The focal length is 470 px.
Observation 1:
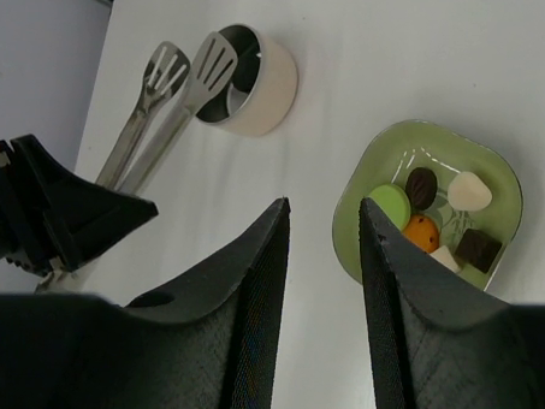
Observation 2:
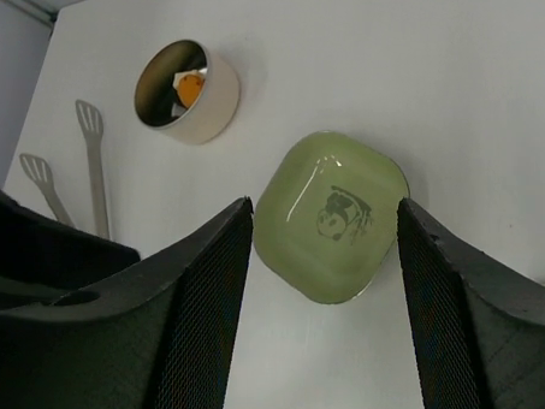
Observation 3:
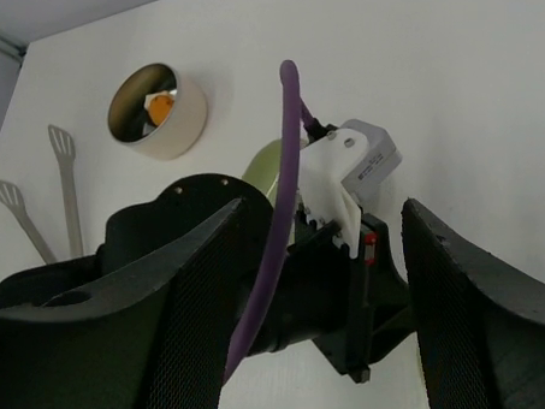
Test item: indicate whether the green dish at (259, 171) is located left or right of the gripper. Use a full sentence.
In the photo, the green dish at (259, 171) is found to the left of the gripper.
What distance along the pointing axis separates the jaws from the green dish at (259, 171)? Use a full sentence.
The green dish at (259, 171) lies ahead of the gripper tips, along the gripper axis, by 23.2 cm.
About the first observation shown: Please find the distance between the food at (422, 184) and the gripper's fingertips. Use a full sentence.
Distance from the claw tips to the food at (422, 184) is estimated at 26.2 cm.
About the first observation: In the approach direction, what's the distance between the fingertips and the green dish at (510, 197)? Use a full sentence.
The gripper's remaining advance to be level with the green dish at (510, 197) is 10.7 cm.
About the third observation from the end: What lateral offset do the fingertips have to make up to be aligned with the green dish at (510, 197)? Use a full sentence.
The left/right displacement of the green dish at (510, 197) relative to the tool tip is 13.3 cm right.
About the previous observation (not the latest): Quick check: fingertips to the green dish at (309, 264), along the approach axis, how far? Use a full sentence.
The along-axis distance from the fingertips to the green dish at (309, 264) works out to 12.0 cm.
